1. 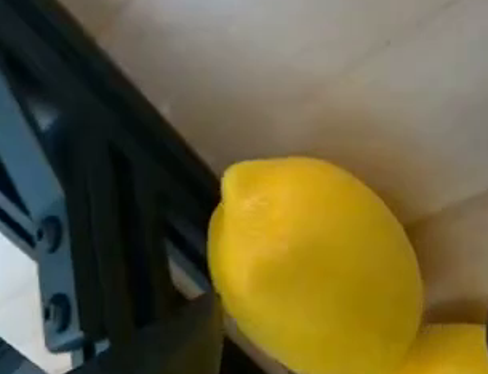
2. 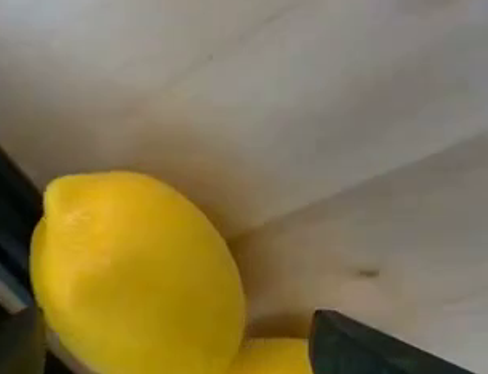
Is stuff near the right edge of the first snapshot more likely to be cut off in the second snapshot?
no
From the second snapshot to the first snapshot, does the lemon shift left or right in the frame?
right
